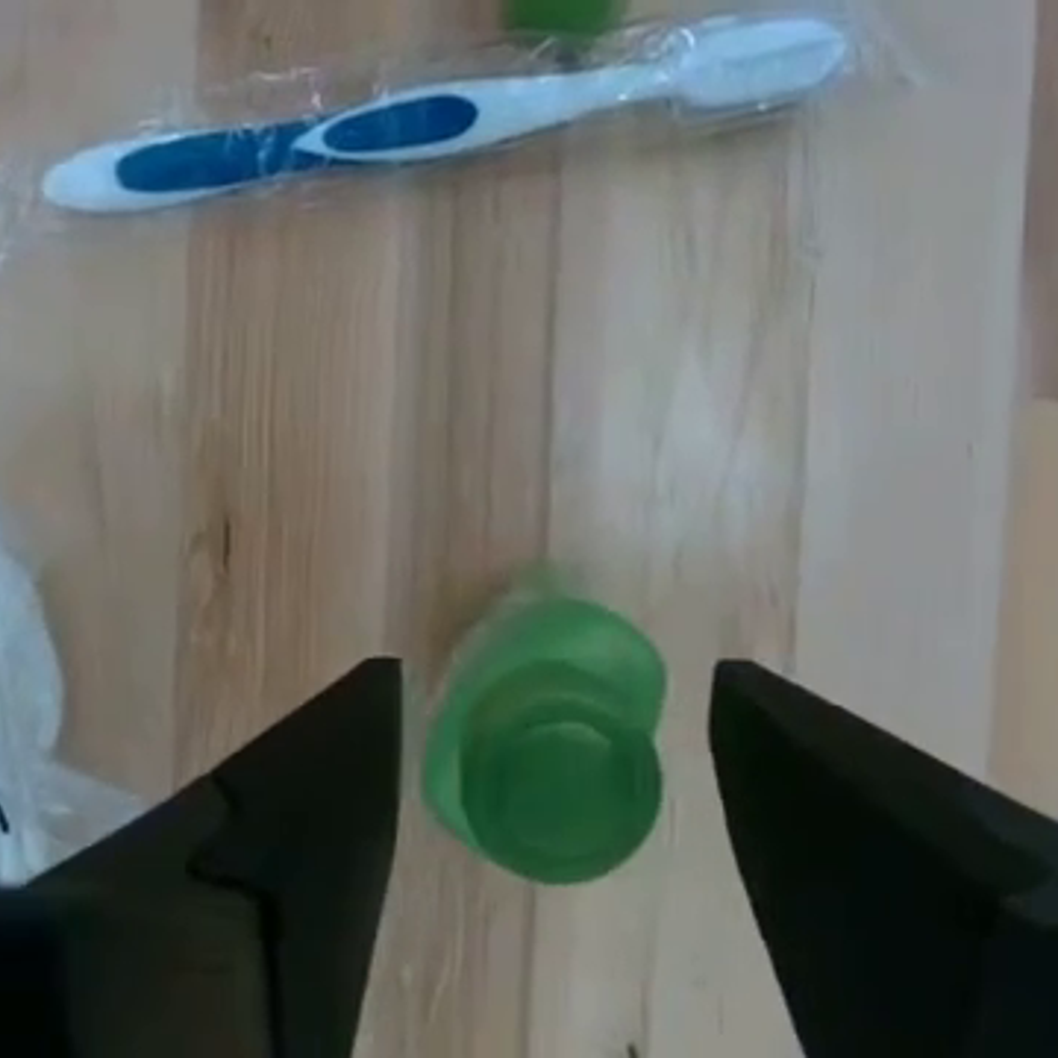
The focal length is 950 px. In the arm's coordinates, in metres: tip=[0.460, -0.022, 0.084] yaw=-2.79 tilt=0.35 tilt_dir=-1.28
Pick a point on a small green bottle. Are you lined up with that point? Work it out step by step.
Small green bottle: at (548, 745)
Going straight down, the gripper lands at: (562, 695)
Error right in the image ≈ -0.002 m
Error up in the image ≈ -0.006 m
Image right, in the arm's axes = (cos(yaw), sin(yaw)) = (cos(-2.79), sin(-2.79)) = (-0.939, -0.344)
Image up, in the arm's axes = (-sin(yaw), cos(yaw)) = (0.344, -0.939)
Move = error right × image right + error up × image up = -0.002 × (-0.939, -0.344) + (-0.006) × (0.344, -0.939) = (0.000, 0.006) m
Target = tip + move = (0.460, -0.022) + (0.000, 0.006) = (0.460, -0.016) m
Distance to move = √(0.000² + 0.006²) = 0.006 m
Lined up (within 0.02 m)? 0.006 < 0.02, so yes
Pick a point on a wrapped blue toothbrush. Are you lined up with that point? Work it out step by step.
Wrapped blue toothbrush: at (442, 116)
Going straight down, the gripper lands at: (562, 695)
Error right in the image ≈ -0.014 m
Error up in the image ≈ 0.100 m
Image right, in the arm's axes = (cos(yaw), sin(yaw)) = (cos(-2.79), sin(-2.79)) = (-0.939, -0.344)
Image up, in the arm's axes = (-sin(yaw), cos(yaw)) = (0.344, -0.939)
Move = error right × image right + error up × image up = -0.014 × (-0.939, -0.344) + 0.100 × (0.344, -0.939) = (0.048, -0.089) m
Target = tip + move = (0.460, -0.022) + (0.048, -0.089) = (0.508, -0.111) m
Distance to move = √(0.048² + (-0.089)²) = 0.101 m
Lined up (within 0.02 m)? 0.101 ≥ 0.02, so no
